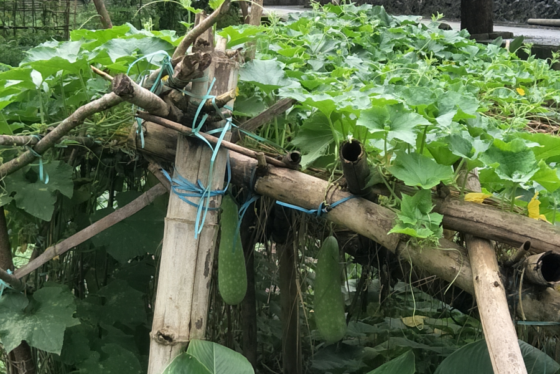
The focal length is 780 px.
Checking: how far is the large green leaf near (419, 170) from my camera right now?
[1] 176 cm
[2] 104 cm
[1]
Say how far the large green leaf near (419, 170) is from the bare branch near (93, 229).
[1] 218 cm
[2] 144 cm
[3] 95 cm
[3]
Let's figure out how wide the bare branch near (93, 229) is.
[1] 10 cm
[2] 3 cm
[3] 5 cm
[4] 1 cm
[2]
